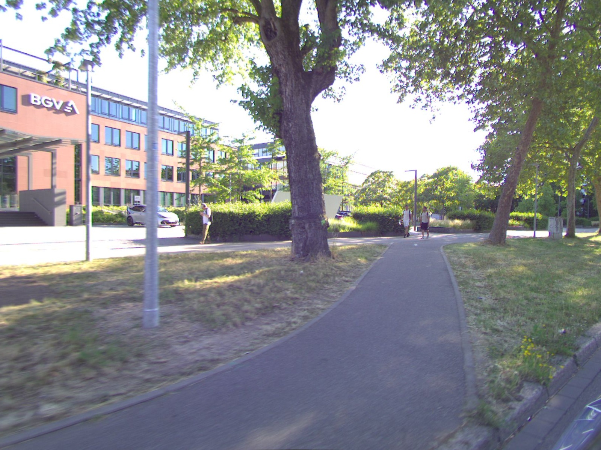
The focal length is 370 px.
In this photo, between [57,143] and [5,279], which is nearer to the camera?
[5,279]

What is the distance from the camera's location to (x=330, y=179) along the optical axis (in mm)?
49938

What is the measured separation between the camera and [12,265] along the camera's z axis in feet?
25.9

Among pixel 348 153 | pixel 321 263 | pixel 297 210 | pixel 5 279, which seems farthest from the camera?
pixel 348 153

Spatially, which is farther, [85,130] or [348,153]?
[348,153]

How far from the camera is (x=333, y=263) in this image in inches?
354

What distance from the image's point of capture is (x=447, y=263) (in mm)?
9921

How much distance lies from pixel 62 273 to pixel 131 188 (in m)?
47.3

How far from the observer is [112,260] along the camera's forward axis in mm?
8674

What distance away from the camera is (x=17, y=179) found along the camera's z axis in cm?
3347

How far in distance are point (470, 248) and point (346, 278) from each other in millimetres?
7881

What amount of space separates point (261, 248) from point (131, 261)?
4101mm

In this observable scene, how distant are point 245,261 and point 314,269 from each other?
1807mm

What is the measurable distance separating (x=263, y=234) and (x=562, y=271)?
35.4ft

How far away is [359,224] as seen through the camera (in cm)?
2064

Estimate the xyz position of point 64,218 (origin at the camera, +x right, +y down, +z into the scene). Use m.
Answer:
(-15.49, -0.41, 24.37)

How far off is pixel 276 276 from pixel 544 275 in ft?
20.7

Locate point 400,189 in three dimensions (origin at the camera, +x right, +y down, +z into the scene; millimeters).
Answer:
(13667, -4693, 51125)

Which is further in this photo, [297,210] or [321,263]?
[297,210]

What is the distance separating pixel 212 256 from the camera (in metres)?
10.3

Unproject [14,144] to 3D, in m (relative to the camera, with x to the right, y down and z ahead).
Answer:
(-17.42, -4.71, 22.55)

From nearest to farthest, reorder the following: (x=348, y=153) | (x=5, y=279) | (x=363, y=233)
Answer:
(x=5, y=279), (x=363, y=233), (x=348, y=153)

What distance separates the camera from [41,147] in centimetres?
2379
